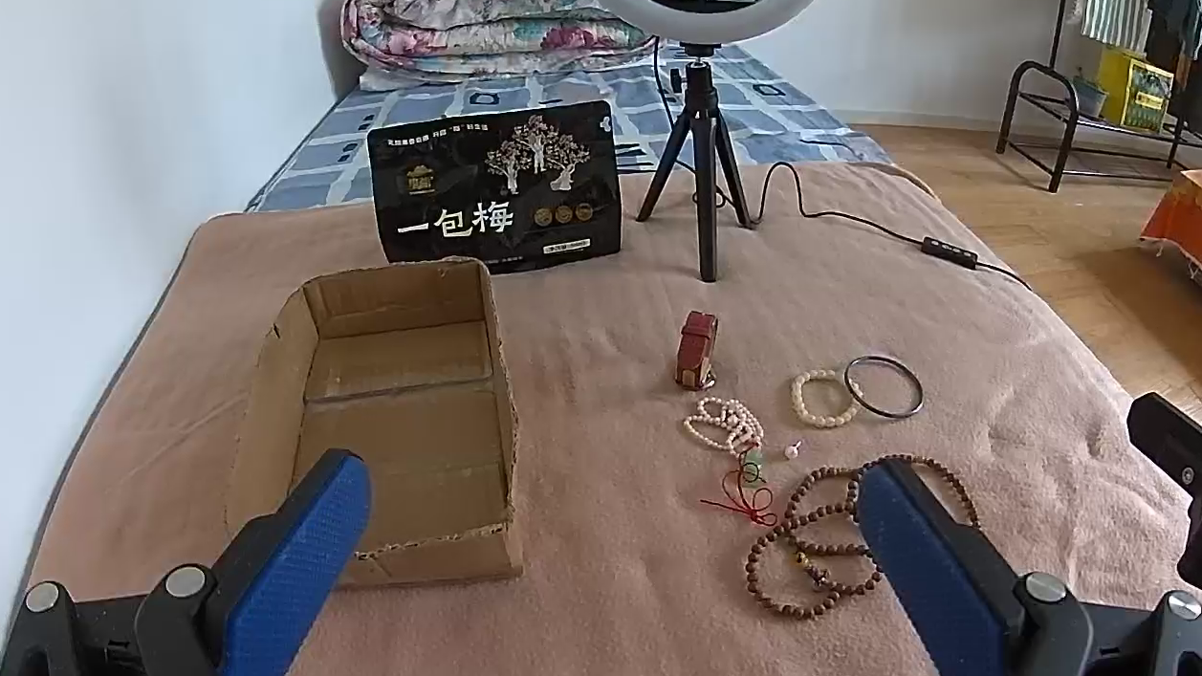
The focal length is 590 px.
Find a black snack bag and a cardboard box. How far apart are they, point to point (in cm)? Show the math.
Black snack bag: at (512, 189), depth ≈ 55.7 cm
Cardboard box: at (384, 366), depth ≈ 45.5 cm
Difference across the image ≈ 18.3 cm
Depth difference = 55.7 − 45.5 = 10.2 cm
Total distance = √(difference across the image² + depth difference²) = √(18.3² + 10.2²) = 21.0 cm
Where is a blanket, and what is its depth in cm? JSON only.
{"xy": [491, 4], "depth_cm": 114.1}
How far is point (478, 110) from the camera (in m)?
1.04
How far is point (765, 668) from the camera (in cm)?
26.3
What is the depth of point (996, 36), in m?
1.77
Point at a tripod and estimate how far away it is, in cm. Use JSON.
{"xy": [698, 117], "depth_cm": 54.4}
